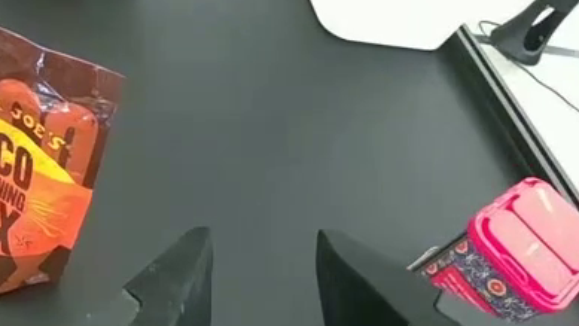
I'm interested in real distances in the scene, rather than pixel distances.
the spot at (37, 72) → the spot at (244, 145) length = 18 cm
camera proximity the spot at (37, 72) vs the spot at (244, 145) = the spot at (37, 72)
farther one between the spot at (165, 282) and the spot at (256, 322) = the spot at (256, 322)
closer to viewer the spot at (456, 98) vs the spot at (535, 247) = the spot at (535, 247)
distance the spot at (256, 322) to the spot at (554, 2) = 248 cm
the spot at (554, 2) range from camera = 229 cm
